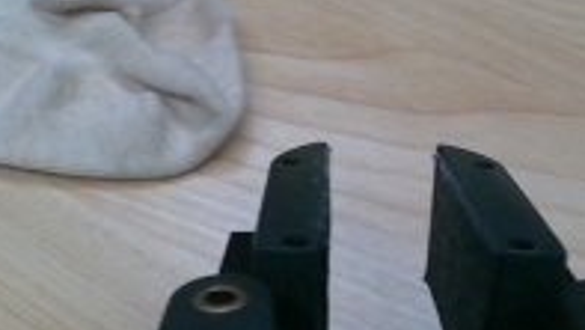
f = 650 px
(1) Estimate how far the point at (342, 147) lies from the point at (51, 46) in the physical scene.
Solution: I get 0.090 meters.
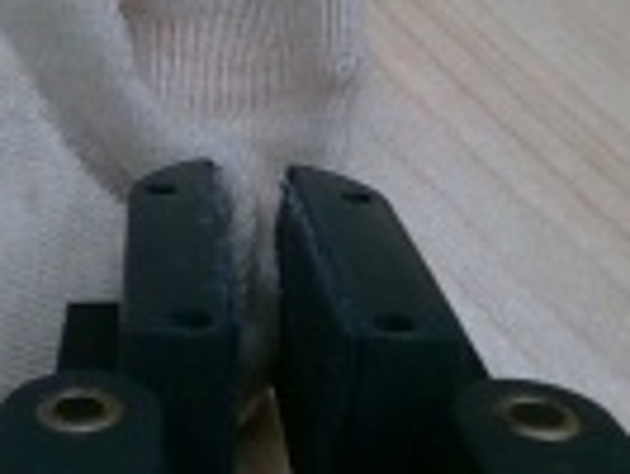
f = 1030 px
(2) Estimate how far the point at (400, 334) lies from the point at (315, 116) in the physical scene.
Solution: I get 0.042 meters.
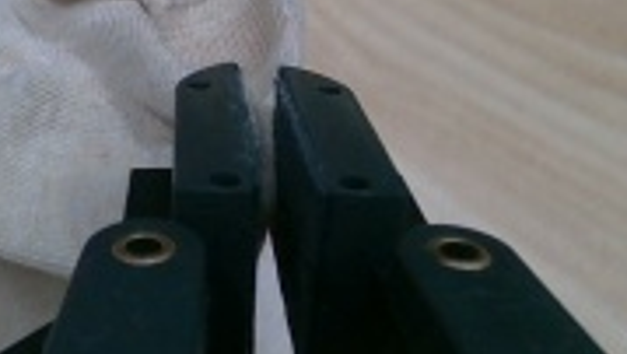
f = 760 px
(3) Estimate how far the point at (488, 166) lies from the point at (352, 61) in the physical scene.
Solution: I get 0.040 meters.
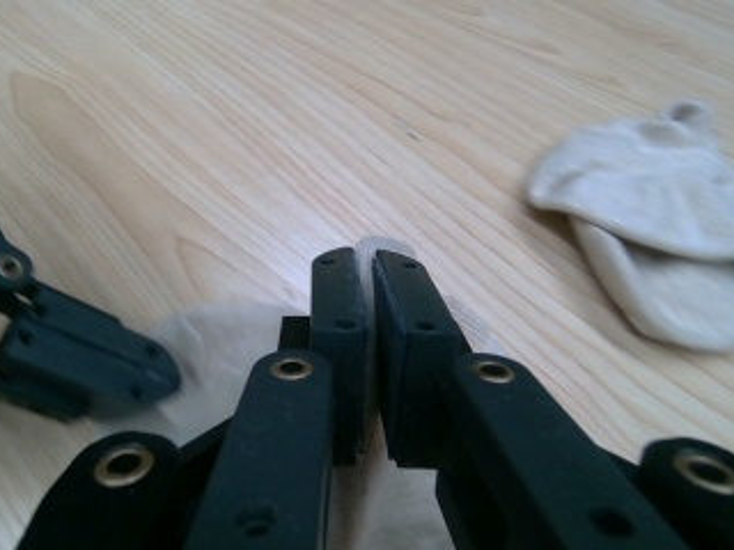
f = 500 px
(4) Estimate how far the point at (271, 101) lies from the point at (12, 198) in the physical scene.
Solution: I get 0.110 meters.
